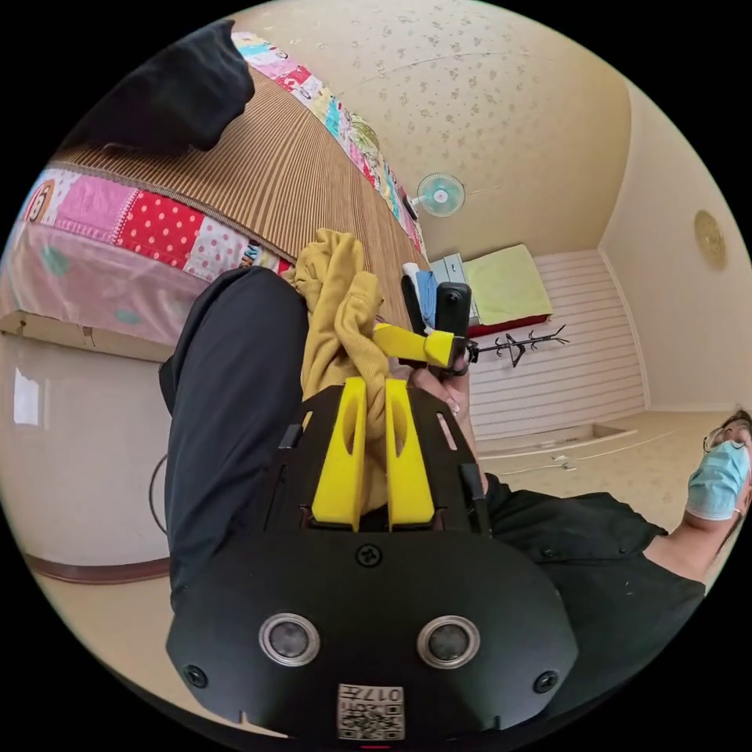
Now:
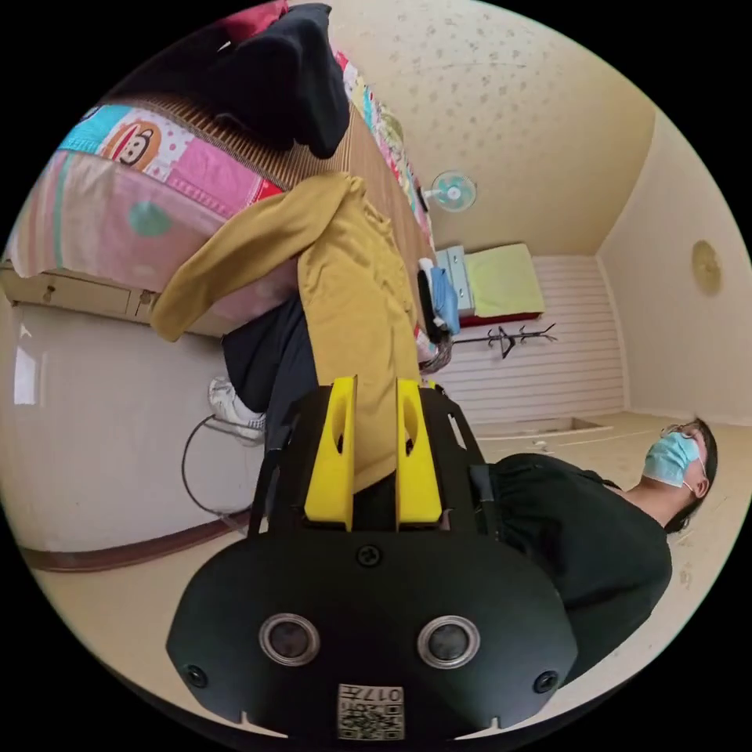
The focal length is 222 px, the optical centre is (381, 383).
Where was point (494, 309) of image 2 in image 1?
[500, 316]
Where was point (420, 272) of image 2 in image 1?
[404, 277]
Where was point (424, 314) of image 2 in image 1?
[412, 322]
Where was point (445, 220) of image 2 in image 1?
[436, 227]
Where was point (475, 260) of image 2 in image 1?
[474, 267]
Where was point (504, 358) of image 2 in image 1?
[515, 366]
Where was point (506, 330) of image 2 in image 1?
[514, 336]
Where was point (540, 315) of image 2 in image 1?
[548, 317]
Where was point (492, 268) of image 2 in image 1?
[492, 273]
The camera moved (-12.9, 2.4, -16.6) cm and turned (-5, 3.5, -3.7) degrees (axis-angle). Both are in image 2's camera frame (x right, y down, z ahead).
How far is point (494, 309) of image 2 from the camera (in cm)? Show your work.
Match in image 1: (500, 316)
Lens distortion: too large to triangulate
Estimated depth ≈ 259.3 cm
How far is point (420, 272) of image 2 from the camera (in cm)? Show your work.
Match in image 1: (404, 277)
Lens distortion: too large to triangulate
Estimated depth ≈ 114.2 cm
